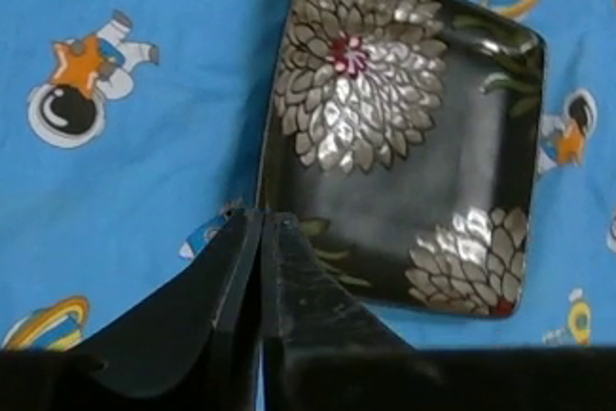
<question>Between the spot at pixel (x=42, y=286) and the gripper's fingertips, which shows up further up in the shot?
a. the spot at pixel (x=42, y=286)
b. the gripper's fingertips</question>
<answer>b.</answer>
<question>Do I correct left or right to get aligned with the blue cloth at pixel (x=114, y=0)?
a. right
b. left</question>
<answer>b.</answer>
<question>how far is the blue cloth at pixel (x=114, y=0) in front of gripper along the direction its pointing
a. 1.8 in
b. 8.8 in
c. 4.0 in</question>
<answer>b.</answer>
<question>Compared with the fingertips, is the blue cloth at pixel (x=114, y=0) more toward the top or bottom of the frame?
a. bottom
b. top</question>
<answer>b.</answer>
